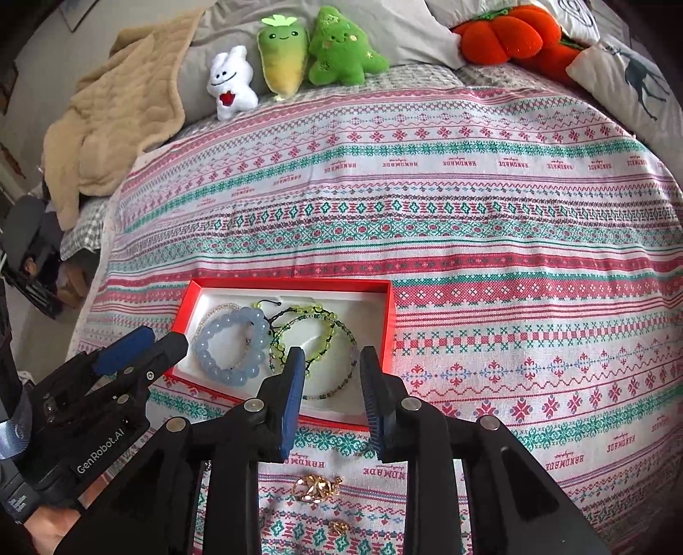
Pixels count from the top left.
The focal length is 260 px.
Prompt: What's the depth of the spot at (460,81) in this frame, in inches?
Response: It's 15.1 in away.

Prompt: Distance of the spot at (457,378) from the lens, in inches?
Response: The camera is 7.4 in from the spot at (457,378).

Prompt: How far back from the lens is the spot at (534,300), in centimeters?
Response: The spot at (534,300) sits about 18.8 cm away.

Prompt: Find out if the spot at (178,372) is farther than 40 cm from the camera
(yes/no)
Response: no

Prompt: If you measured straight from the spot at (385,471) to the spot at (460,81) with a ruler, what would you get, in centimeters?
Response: Around 67.0 cm.

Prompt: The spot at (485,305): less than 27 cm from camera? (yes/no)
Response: yes

